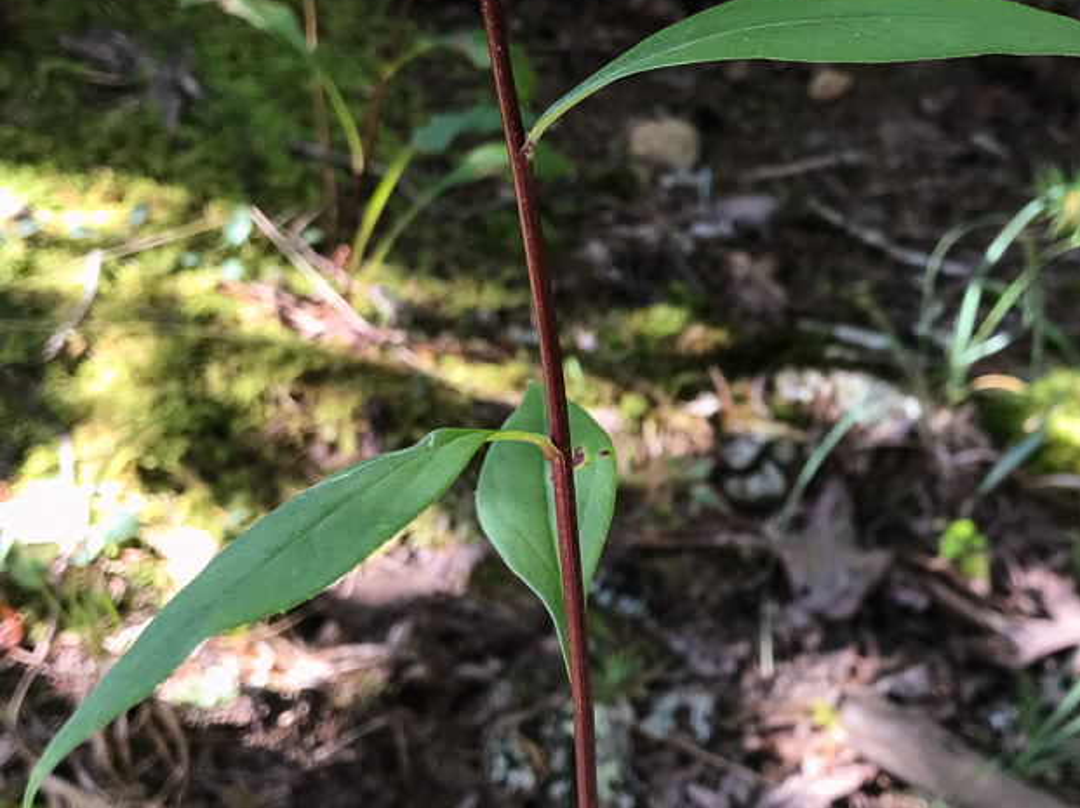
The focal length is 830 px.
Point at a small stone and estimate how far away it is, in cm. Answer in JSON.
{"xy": [665, 143], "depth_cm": 38.8}
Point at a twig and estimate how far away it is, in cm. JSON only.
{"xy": [882, 240], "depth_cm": 37.5}
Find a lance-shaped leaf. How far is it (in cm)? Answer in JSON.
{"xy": [853, 35], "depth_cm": 11.2}
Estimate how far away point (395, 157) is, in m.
0.321
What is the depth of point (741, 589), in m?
0.251
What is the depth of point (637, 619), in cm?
24.0
